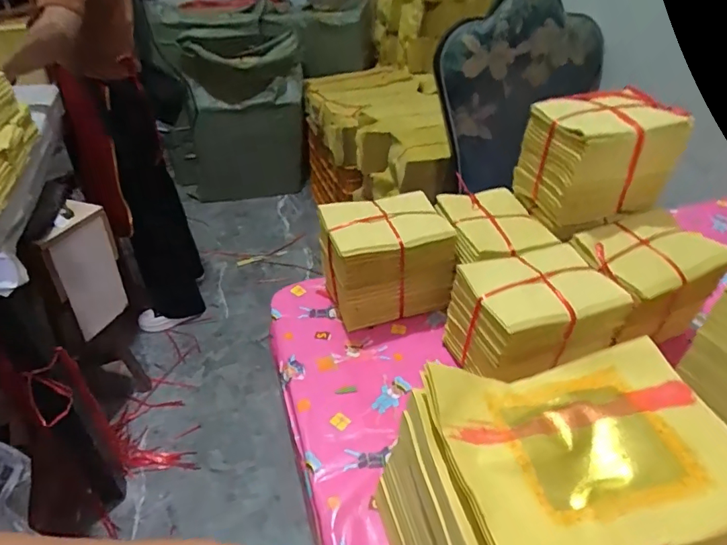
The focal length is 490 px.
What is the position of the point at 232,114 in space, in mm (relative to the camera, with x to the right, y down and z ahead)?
(-619, -749, 2317)

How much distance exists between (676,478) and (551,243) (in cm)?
34.0

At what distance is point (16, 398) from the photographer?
1.014 m

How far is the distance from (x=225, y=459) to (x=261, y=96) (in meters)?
1.416

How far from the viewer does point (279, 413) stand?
1.439 meters

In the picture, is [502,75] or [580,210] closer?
[580,210]

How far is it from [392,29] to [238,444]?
6.190 ft

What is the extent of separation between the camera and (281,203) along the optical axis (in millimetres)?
2386

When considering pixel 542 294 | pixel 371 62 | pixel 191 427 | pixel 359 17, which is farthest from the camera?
pixel 371 62

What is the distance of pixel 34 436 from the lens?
1.120 meters

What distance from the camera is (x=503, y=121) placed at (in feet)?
4.246

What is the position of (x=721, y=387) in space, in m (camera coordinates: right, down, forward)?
(0.330, 0.106, 0.451)

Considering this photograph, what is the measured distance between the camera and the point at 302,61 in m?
2.056

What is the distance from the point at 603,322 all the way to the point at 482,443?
0.274 meters

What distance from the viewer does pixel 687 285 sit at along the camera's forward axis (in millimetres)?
576

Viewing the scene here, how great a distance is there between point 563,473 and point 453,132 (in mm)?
1093

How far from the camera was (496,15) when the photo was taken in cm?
113.3

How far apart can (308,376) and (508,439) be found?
1.023 ft

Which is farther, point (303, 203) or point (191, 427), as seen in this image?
point (303, 203)

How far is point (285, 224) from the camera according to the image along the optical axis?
228.7 centimetres

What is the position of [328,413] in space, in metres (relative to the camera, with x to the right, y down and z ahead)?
(-0.042, 0.167, 0.578)

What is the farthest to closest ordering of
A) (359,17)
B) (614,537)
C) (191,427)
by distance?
(359,17), (191,427), (614,537)
